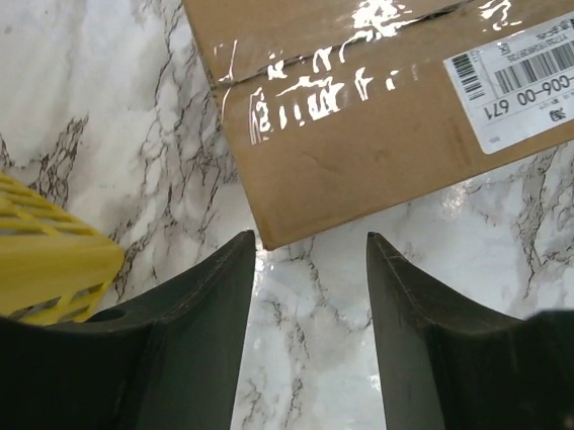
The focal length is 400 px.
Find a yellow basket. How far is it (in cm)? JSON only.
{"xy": [59, 265], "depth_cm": 17.2}
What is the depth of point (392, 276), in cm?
9.8
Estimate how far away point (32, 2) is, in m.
0.27
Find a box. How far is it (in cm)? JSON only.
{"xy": [375, 88], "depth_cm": 17.0}
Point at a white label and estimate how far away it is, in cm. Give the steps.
Location: (529, 81)
Edge pixels: (521, 32), (560, 124)
Apparent size = √((560 − 521)² + (124 − 32)²) = 100 px
Real size ≈ 4.4 cm
Depth = focal length × real size ÷ apparent size = 400 × 4.4 ÷ 100 = 17.6 cm
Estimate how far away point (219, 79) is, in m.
0.17
